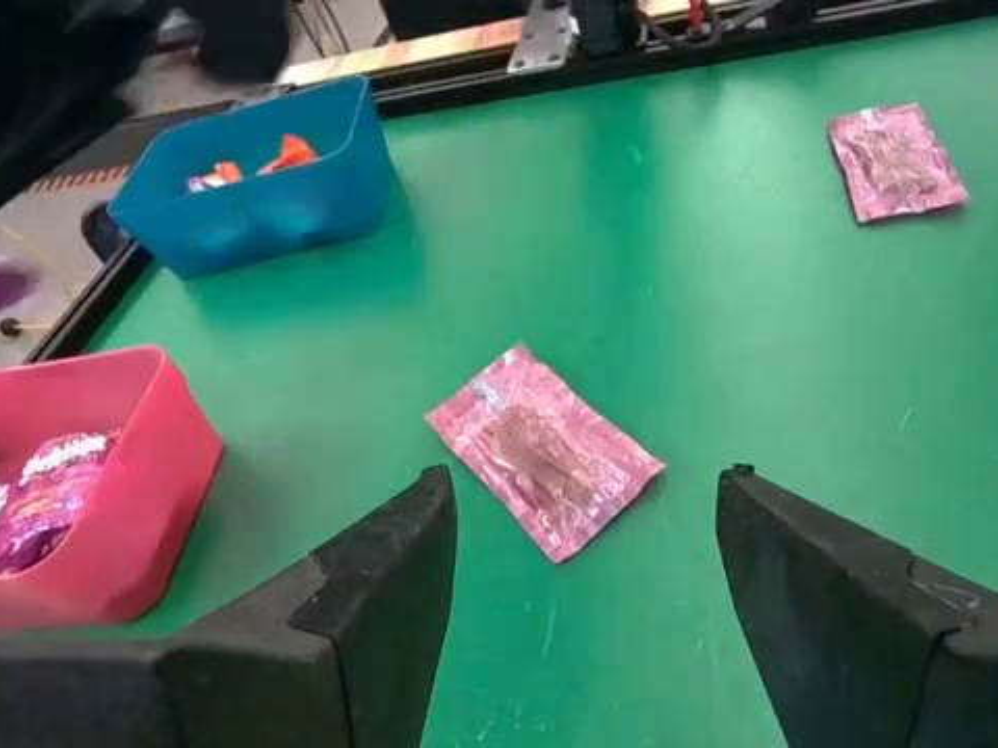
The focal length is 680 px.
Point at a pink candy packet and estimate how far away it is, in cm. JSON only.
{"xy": [903, 179], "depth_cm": 37.2}
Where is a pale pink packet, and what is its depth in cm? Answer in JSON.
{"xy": [556, 460], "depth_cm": 30.8}
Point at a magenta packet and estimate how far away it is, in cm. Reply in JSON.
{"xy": [11, 520], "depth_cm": 35.4}
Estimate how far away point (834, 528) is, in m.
0.083
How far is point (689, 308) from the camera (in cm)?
35.5
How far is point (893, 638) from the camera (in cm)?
6.3
